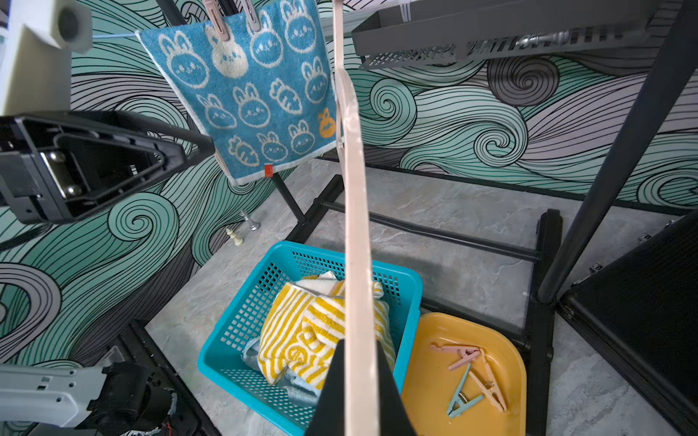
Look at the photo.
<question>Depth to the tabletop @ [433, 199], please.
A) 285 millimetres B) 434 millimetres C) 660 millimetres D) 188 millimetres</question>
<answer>C</answer>
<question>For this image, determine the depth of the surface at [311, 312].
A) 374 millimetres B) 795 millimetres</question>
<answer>A</answer>
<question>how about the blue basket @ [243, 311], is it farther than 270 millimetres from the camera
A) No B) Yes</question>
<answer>B</answer>
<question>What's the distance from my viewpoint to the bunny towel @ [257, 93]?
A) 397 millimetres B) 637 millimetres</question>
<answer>A</answer>
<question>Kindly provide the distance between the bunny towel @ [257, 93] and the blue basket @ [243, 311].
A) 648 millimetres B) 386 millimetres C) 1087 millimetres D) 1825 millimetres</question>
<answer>B</answer>
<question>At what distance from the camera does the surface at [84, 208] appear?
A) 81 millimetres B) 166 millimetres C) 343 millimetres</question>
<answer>B</answer>
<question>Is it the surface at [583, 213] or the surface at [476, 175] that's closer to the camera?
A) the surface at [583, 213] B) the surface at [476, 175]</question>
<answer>A</answer>
